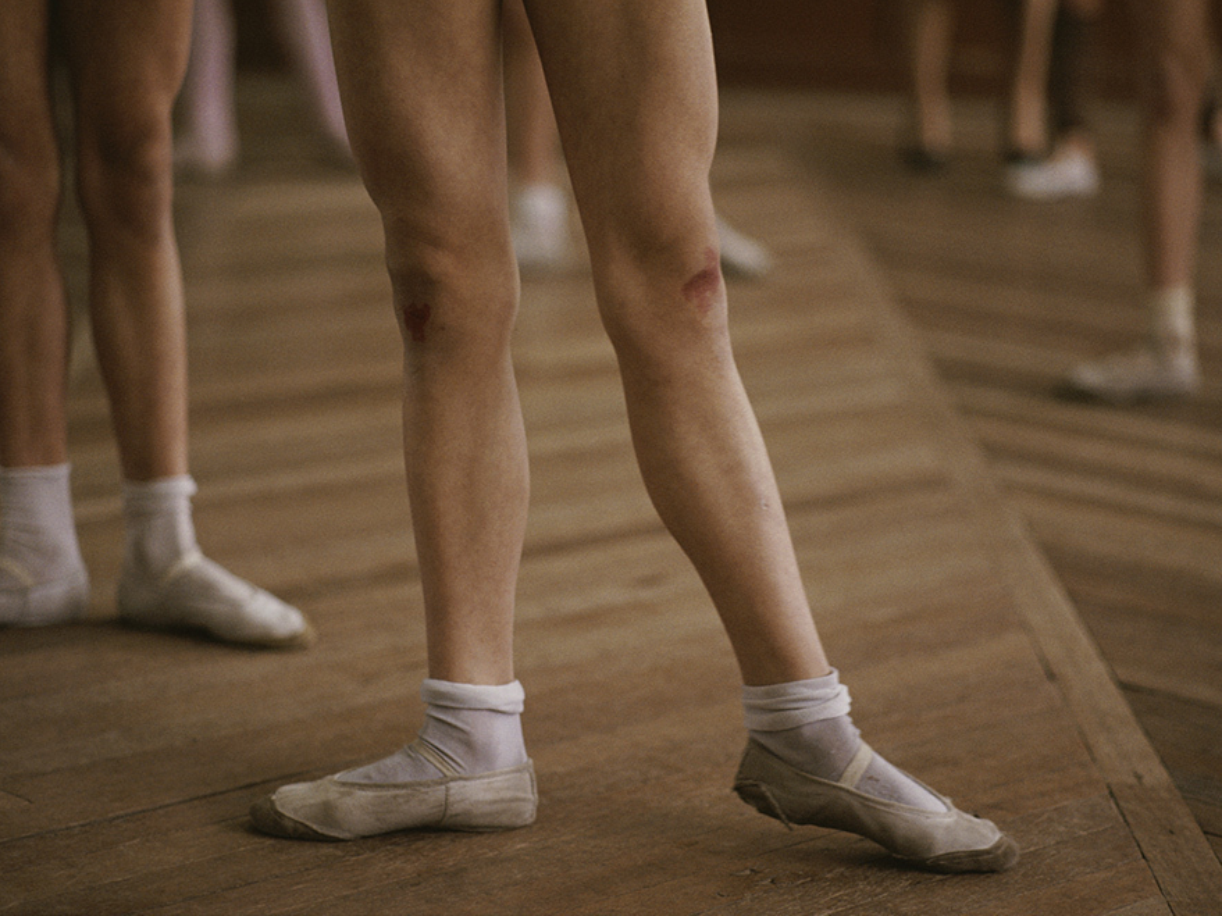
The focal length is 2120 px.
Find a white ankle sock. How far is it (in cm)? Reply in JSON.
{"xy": [823, 737], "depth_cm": 153.4}
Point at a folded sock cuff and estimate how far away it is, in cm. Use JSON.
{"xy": [794, 704], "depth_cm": 152.8}
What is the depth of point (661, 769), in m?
1.70
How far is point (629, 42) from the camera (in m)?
1.42
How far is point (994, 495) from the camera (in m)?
2.29
